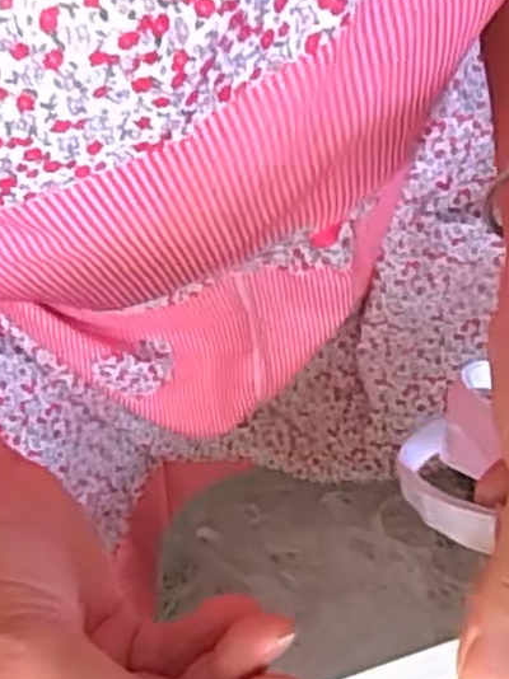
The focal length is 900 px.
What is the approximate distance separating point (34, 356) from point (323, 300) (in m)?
0.166

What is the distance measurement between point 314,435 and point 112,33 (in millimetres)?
453

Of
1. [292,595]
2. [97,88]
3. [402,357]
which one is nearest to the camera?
[97,88]

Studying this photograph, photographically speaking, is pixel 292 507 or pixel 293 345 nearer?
pixel 293 345

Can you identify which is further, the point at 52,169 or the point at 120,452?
the point at 120,452

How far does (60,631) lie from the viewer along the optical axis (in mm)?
238

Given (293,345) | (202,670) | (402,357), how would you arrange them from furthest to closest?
(402,357) → (293,345) → (202,670)

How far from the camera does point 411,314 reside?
22.38 inches

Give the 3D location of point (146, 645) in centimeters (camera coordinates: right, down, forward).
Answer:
(-3.4, 9.8, 28.6)

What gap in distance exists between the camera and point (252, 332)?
1.660 ft

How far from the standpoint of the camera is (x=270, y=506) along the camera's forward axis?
0.820 m

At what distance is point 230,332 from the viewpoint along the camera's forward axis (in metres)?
0.508

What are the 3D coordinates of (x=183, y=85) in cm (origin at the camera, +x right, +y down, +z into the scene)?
(-1.7, -6.2, 22.3)

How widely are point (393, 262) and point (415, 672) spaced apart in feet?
1.143

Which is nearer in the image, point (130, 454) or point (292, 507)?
point (130, 454)

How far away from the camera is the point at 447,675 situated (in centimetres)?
23.2

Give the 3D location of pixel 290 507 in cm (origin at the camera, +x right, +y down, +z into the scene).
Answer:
(3.3, 15.3, 81.6)

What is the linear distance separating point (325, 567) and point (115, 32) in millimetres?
636

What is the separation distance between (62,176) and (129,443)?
0.374m

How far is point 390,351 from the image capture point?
586mm

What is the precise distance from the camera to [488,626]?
0.739 feet

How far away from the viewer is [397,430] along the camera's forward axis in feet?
1.974

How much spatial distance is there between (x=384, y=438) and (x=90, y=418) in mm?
195
